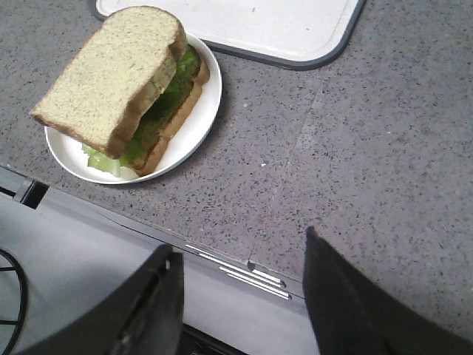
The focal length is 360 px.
Query: Tell me how much farther the gripper must advance to line up with the bread at <114, 79>. [millimeters] Number only.
Result: 224
Query: Tell me how much farther the gripper must advance to line up with the plate at <66, 149>. [millimeters] Number only.
Result: 248
Query: In the end effector's frame, what is the left/right and up/down move toward the bread at <114, 79> (millimeters)? Number only. Use signs: + is right and up.
Result: -108, +32
Query: From the jaws, how far left or right is the plate at <66, 149> (millimeters)? Number only. Count right as positive.
Result: -171
